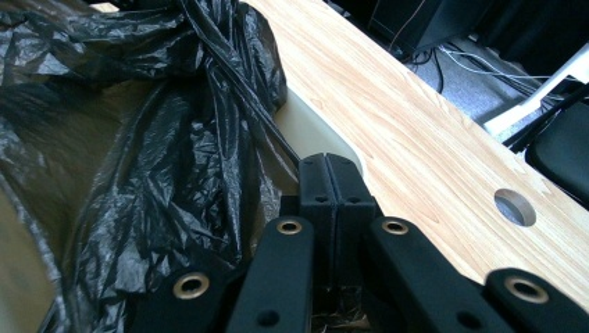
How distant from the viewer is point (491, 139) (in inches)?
16.30

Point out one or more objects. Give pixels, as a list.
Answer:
- bag (139, 139)

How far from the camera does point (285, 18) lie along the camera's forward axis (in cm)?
50.3

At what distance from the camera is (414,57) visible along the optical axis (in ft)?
5.458

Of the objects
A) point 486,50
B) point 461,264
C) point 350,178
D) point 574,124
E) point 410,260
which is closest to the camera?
point 410,260

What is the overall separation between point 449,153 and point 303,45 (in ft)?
0.865

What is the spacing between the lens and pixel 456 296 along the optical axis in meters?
0.052

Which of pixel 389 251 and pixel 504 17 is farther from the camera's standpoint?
pixel 504 17

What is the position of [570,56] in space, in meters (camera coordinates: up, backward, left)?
(0.585, -1.595, -1.467)

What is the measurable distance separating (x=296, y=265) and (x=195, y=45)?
16.8 centimetres

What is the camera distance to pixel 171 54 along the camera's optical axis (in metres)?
0.185

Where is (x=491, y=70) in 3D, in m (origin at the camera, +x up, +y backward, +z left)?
(0.559, -1.740, -1.145)

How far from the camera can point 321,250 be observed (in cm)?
8.2

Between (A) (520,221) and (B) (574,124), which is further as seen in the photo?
(B) (574,124)

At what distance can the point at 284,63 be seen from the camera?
0.428 meters

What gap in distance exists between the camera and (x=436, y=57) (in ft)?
5.684

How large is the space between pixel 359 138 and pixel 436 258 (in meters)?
0.316

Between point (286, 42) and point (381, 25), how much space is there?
1.271 m
